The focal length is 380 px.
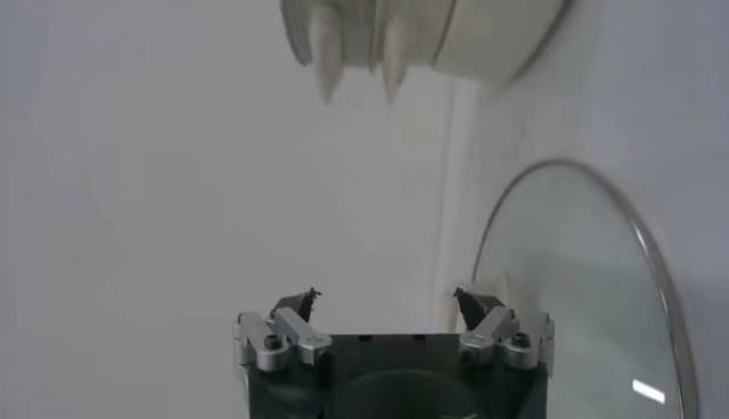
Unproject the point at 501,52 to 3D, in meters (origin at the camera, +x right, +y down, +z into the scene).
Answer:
(0.116, -0.135, 0.318)

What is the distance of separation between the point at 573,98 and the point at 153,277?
614 millimetres

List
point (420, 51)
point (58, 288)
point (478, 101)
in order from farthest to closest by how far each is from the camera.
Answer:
point (58, 288), point (478, 101), point (420, 51)

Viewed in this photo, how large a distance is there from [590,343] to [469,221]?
0.886 ft

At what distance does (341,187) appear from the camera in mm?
628

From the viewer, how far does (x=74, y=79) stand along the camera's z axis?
594 mm

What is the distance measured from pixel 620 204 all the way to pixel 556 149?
87mm

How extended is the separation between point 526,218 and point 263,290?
44.1cm

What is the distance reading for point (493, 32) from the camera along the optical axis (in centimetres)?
30.0

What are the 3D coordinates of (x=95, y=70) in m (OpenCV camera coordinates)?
(-0.437, -0.227, 0.597)

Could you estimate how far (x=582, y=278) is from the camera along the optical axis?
0.232 metres

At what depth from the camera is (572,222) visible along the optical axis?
0.249m

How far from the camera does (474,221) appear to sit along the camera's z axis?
0.459 meters

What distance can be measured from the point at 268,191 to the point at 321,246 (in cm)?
12.6

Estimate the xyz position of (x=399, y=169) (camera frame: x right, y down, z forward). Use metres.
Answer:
(0.056, -0.071, 0.638)

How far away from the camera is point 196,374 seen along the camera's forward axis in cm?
59.0

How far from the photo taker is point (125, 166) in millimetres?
594

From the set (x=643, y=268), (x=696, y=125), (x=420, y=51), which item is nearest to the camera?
(x=696, y=125)

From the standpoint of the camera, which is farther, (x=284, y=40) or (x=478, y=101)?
(x=284, y=40)

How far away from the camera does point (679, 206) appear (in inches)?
6.31

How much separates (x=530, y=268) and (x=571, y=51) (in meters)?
0.166

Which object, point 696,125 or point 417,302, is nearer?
point 696,125

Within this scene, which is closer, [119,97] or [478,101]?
[478,101]
